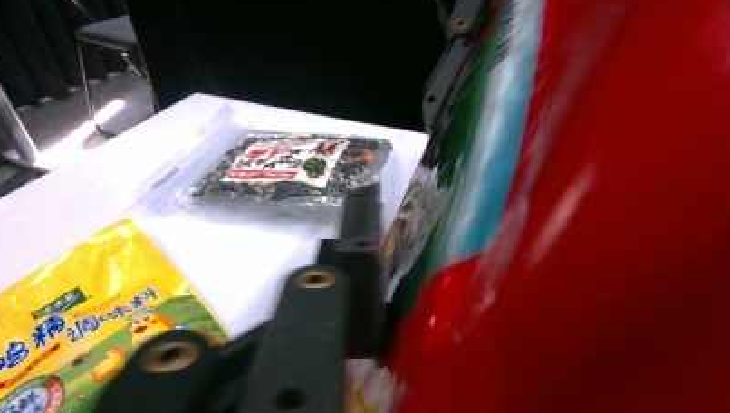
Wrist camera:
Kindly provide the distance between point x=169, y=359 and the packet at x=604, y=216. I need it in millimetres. 67 millimetres
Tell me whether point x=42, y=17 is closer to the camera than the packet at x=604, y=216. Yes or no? no
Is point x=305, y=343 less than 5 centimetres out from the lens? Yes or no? no
